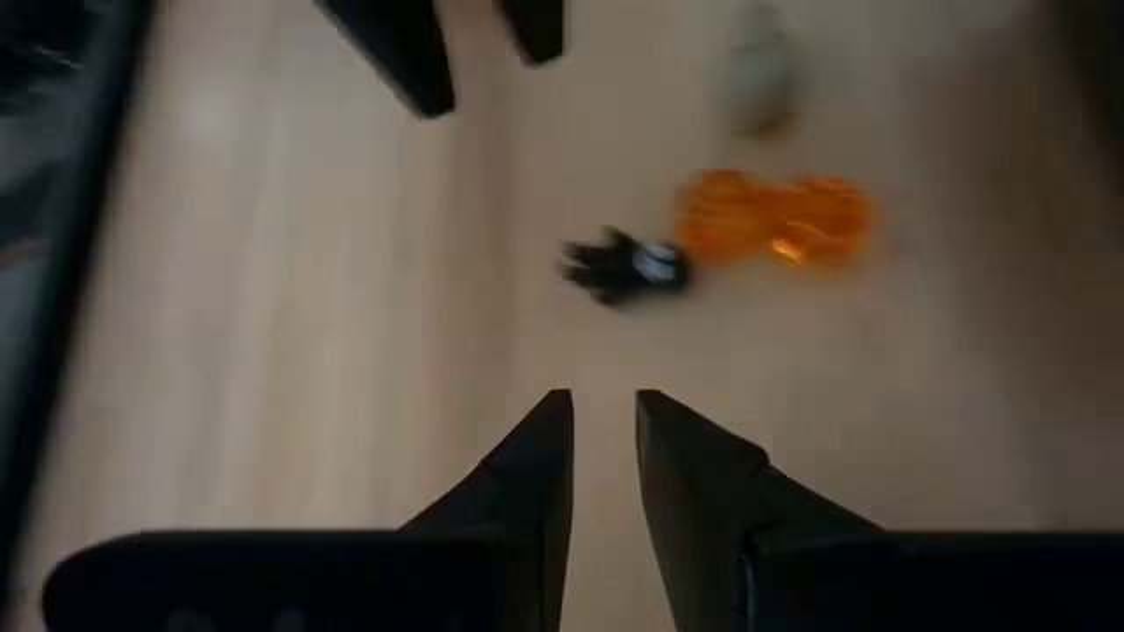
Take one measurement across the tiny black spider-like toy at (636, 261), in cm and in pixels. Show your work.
Actual size ≈ 3.3 cm
Endpoints: (565, 277), (682, 251)
Size in pixels = √((682 - 565)² + (277 - 251)²) = 120 px
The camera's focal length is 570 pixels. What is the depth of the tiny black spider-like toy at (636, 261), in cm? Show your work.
Depth = focal length × actual size / size in pixels = 570 × 3.3 / 120 = 15.7 cm
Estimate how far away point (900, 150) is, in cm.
13.3
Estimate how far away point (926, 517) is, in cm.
11.2
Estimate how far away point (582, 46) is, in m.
0.190
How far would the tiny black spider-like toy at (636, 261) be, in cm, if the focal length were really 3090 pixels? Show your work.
Depth = focal length × actual size / size in pixels = 3090 × 3.3 / 120 = 85.0 cm
